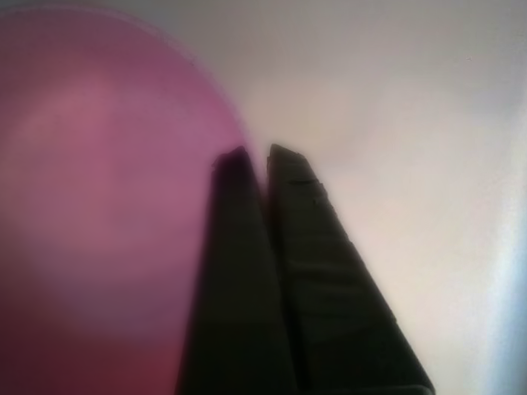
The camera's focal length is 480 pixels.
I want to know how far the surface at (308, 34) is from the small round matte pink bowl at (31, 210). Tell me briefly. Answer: Approximately 132 mm.
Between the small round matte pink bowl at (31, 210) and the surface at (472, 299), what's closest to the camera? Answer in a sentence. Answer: The small round matte pink bowl at (31, 210) is the nearer one.
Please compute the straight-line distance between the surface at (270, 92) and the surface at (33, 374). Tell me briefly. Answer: ~149 mm
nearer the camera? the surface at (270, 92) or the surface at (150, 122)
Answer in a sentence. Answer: The surface at (150, 122) is the nearer one.
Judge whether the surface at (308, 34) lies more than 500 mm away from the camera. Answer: No.
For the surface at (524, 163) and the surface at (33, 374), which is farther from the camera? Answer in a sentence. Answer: The surface at (524, 163) is more distant.
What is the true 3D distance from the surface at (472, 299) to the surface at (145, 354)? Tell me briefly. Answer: Looks like 157 mm.
